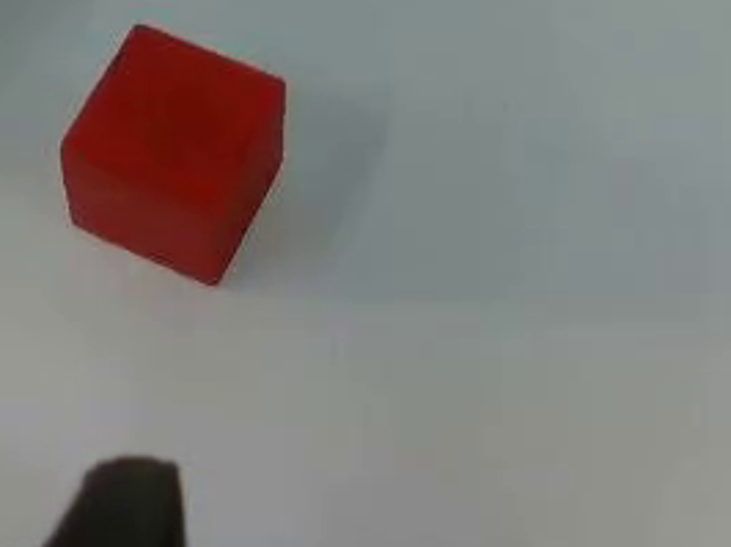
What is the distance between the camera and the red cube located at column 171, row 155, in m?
0.466m

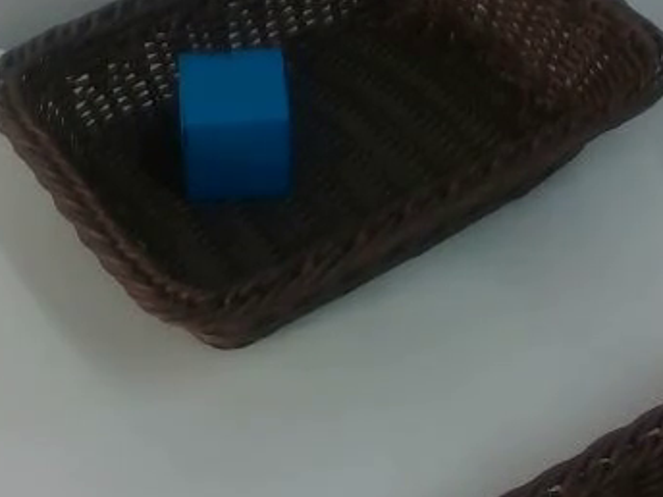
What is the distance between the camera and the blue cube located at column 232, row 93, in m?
0.544m

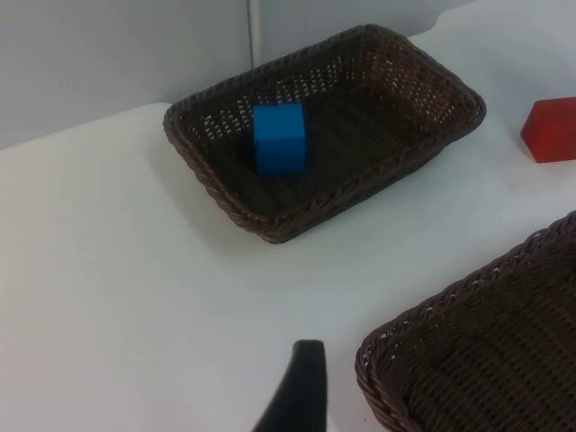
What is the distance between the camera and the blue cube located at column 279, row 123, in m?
0.544m

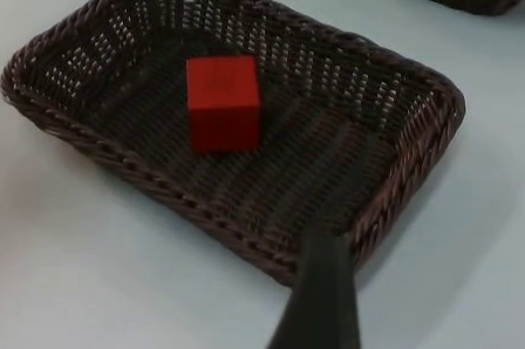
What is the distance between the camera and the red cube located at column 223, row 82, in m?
0.498m

